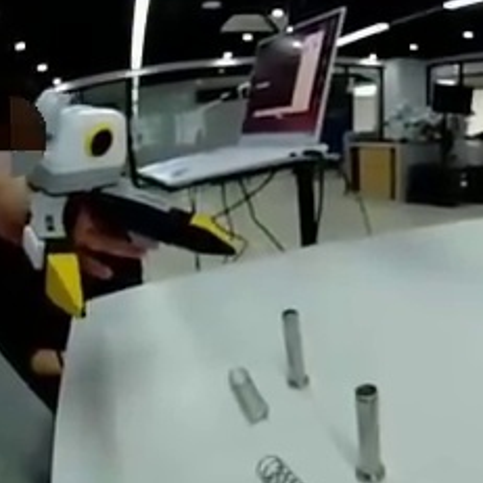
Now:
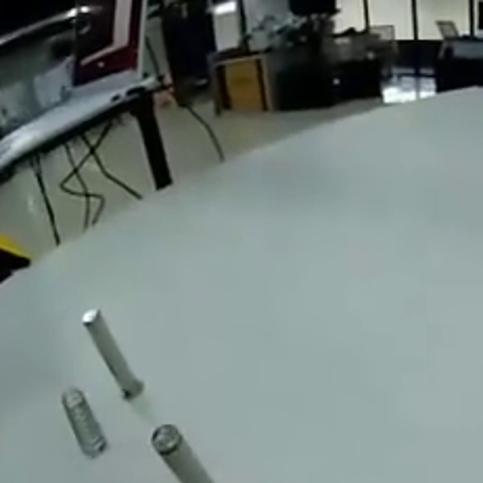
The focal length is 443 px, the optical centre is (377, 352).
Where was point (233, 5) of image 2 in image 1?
[373, 89]
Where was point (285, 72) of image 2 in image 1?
[417, 165]
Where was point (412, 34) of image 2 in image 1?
out of view
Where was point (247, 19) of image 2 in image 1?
[386, 106]
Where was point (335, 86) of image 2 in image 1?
[462, 188]
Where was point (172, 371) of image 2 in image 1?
[334, 377]
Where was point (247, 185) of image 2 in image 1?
[396, 257]
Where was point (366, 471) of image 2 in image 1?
out of view
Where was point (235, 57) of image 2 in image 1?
[370, 141]
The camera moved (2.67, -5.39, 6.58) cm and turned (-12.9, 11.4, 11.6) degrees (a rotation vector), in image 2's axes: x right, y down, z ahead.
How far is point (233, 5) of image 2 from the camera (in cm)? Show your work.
Match in image 1: (373, 89)
Lens distortion: too large to triangulate
Depth by eye ≈ 416.8 cm
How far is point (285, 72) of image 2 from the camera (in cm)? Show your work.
Match in image 1: (417, 165)
Lens distortion: too large to triangulate
Depth by eye ≈ 433.4 cm
